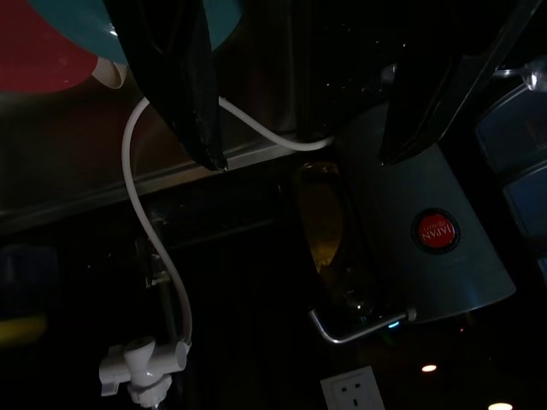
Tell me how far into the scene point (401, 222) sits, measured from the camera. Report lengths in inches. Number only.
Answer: 14.1
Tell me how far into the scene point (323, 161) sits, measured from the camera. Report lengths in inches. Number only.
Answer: 20.2
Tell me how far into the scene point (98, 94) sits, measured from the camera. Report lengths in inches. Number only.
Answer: 20.1
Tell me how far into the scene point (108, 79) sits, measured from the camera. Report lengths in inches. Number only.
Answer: 19.4
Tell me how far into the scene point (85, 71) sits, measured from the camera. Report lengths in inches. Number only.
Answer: 18.4
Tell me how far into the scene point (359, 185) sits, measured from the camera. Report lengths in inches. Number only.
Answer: 15.8
